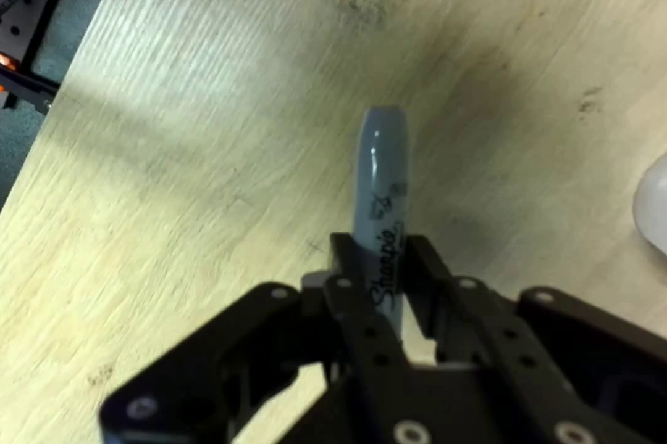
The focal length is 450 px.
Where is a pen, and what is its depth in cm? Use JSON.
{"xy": [382, 163], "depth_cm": 15.3}
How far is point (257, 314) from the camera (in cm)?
11.0
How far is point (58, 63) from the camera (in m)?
0.348
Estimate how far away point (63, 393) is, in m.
0.372
